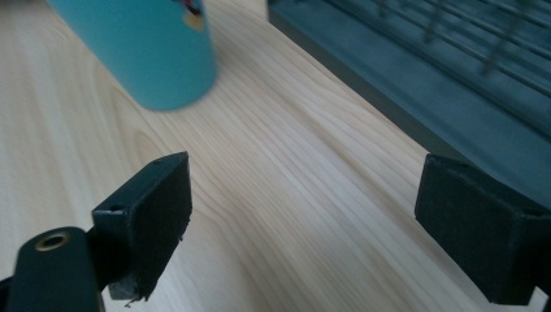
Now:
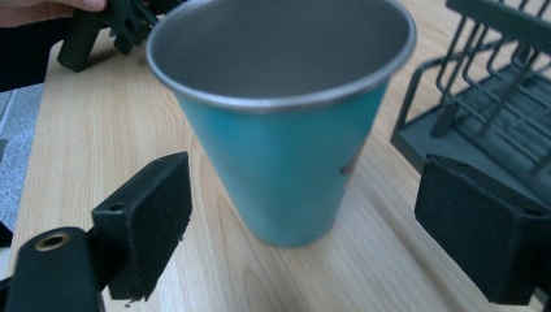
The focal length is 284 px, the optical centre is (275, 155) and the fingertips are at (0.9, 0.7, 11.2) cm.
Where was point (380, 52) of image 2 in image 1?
out of view
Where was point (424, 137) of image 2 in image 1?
[290, 5]
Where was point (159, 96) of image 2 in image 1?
[48, 21]
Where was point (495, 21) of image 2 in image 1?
out of view
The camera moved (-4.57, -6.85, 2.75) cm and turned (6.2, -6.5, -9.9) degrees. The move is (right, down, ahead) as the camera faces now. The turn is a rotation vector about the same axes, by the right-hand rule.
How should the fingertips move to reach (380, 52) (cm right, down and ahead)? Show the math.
In image 1: out of view, so can't triangulate
Estimated depth: about 11.3 cm
Right of the camera = (x - centre x) * depth / focal length = (380 - 275) * 11.3 / 284 = 4.2 cm
Down from the camera = (y - centre y) * depth / focal length = (52 - 155) * 11.3 / 284 = -4.1 cm
Offset = (right, down, depth) - fingertips = (4.2, -4.1, 11.3) - (0.9, 0.7, 11.2) = (3.3, -4.8, 0.1) cm
Would closing now pinch that exact spot? no
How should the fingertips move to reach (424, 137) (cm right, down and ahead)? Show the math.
In image 1: (290, 5)
Lens distortion: small
With the camera's turn undone = (290, 5) rotated by (-6.2, 6.5, 9.9) degrees = (343, 47)
Shift in y = 47 - 137 = -90 px
Pixels from centre = 47 - 155 = -108 px
Depth = (focal length * move down - pixels from centre * move ahead) / shift = (284 * (-6.85) - (-108) * 2.75) / (-90) = (-1945.4 - (-297)) / (-90) = -1648.4 / (-90) = 18.3 cm
Right of the camera = (x - centre x) * depth / focal length = (424 - 275) * 18.3 / 284 = 9.6 cm
Down from the camera = (y - centre y) * depth / focal length = (137 - 155) * 18.3 / 284 = -1.2 cm
Offset = (right, down, depth) - fingertips = (9.6, -1.2, 18.3) - (0.9, 0.7, 11.2) = (8.7, -1.9, 7.1) cm
Would closing now pinch that exact spot? no
